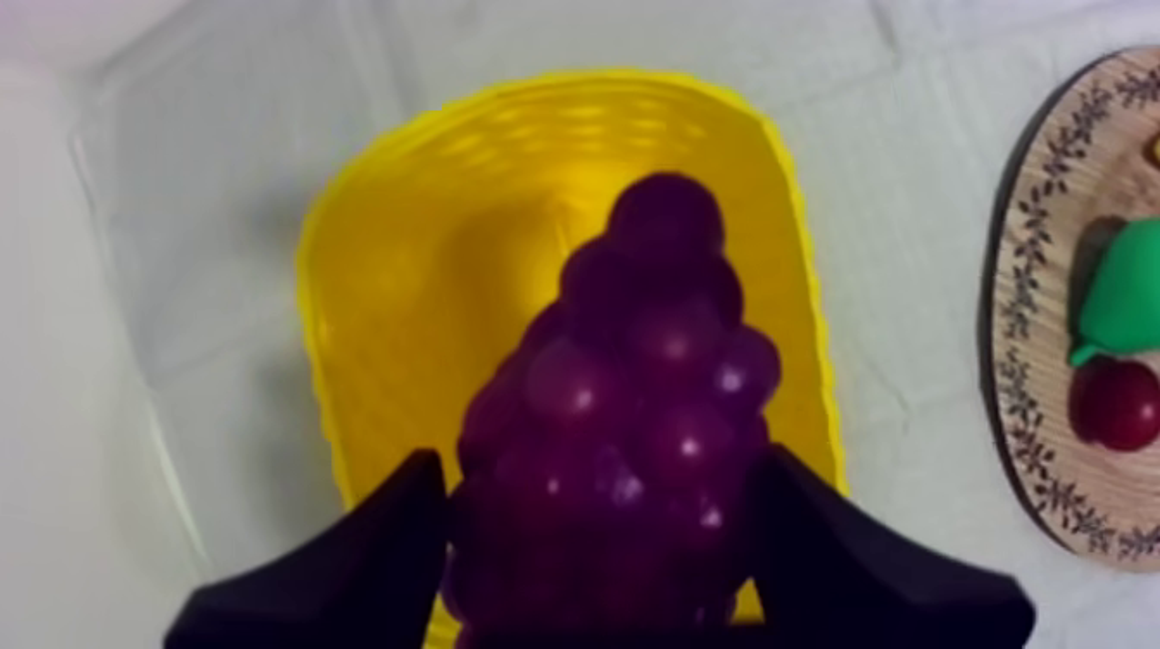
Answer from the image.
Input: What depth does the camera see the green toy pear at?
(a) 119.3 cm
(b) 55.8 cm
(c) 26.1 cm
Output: (c)
